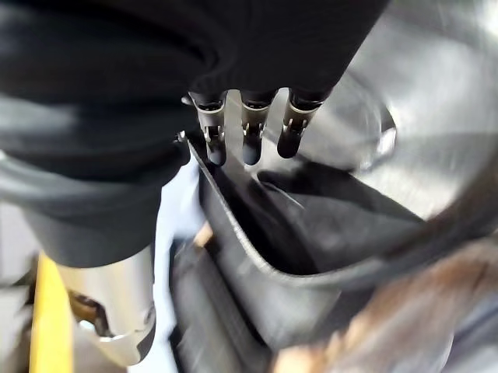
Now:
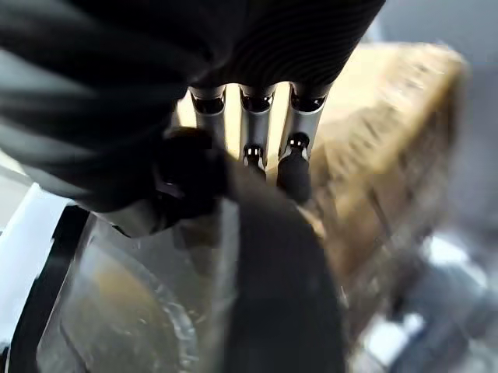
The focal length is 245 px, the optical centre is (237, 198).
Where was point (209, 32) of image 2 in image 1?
on the gripper
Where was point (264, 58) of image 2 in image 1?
on the gripper
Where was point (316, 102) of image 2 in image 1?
on the gripper
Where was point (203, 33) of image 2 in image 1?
on the gripper
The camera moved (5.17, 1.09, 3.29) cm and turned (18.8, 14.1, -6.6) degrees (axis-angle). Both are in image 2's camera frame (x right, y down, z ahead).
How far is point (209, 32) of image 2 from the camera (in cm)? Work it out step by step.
Same point in image 1: it moves with the camera, so can't triangulate
Depth by eye ≈ 4.7 cm
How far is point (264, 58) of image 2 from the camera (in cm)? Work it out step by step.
Same point in image 1: it moves with the camera, so can't triangulate
Depth by eye ≈ 6.6 cm
